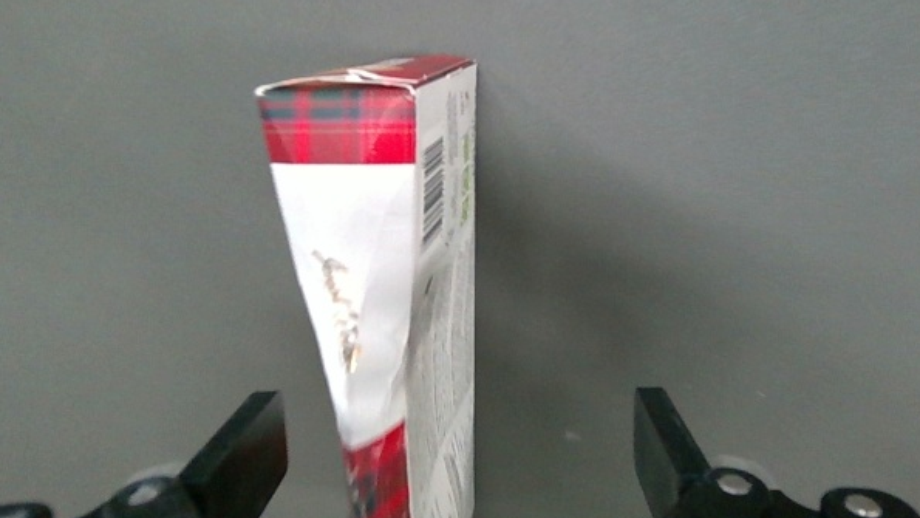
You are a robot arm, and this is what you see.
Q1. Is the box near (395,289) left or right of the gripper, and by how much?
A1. left: 0.016m

